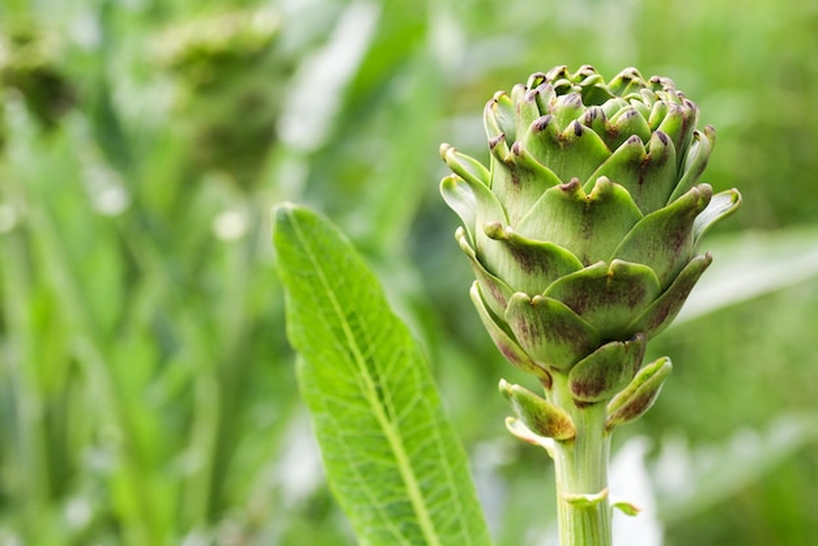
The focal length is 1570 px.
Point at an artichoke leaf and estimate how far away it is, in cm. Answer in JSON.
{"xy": [550, 331], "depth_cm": 45.6}
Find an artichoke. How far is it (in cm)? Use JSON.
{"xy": [584, 222], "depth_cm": 44.7}
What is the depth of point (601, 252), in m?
0.450
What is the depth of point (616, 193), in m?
0.439
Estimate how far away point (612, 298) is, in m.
0.452
